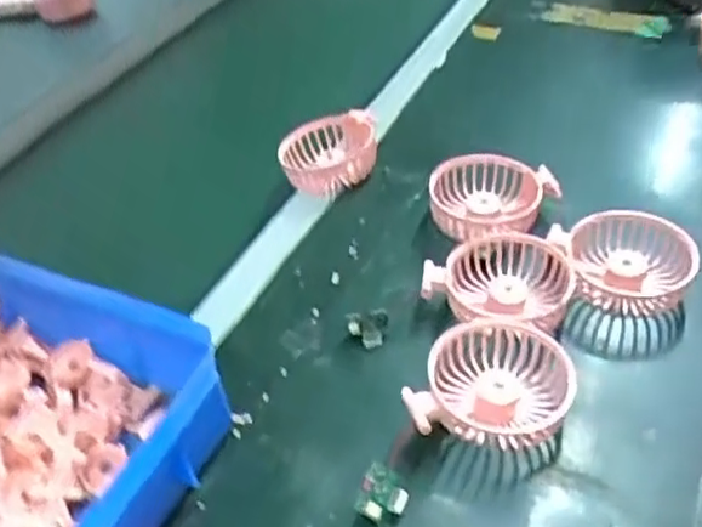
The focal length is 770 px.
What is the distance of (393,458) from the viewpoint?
18.92 inches

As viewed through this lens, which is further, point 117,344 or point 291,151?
point 291,151

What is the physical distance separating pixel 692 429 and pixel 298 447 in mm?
246

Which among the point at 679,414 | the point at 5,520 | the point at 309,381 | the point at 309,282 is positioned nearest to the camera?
the point at 5,520

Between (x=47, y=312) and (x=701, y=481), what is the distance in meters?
0.442

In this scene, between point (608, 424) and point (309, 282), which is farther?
point (309, 282)

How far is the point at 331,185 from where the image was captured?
68.0 centimetres

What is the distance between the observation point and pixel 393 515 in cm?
44.7

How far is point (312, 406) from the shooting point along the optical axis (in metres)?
0.518

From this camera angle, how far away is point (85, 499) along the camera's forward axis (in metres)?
0.445

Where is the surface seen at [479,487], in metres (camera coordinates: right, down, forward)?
(0.077, 0.135, 0.464)

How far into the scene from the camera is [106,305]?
20.38 inches

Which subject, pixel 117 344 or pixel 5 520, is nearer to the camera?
pixel 5 520

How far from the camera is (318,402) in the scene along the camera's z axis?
1.706ft

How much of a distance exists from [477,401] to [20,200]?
4.806 ft

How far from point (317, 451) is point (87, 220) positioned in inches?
54.79

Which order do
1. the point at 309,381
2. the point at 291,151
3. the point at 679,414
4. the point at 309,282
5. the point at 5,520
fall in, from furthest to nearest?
the point at 291,151 > the point at 309,282 > the point at 309,381 > the point at 679,414 > the point at 5,520

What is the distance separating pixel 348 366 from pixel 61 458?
0.198m

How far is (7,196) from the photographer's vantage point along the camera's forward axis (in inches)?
66.57

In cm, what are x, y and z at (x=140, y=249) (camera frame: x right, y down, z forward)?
(-49.6, -3.3, 179.9)

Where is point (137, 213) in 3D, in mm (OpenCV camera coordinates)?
(-490, -115, 1758)

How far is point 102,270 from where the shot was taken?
1.865m

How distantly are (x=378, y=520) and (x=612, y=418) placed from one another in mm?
163
